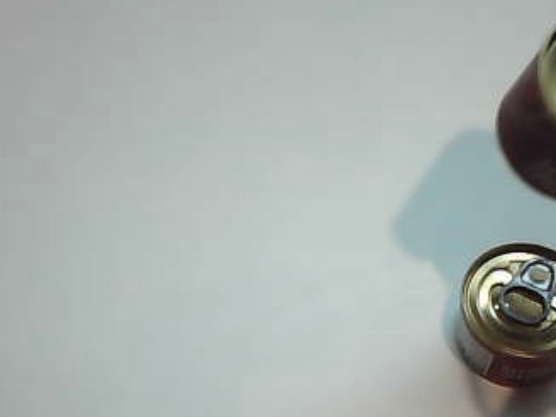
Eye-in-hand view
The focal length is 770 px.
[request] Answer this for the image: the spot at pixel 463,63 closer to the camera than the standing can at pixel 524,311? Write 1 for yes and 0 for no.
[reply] 0
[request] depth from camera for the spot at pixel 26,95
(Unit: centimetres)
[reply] About 46.5 cm.
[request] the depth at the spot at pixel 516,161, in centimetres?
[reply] About 26.3 cm.
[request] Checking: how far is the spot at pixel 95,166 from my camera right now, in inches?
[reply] About 17.0 in.
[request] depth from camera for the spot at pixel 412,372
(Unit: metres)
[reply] About 0.344 m.
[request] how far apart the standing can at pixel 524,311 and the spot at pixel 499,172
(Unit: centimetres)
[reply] About 12.6 cm.
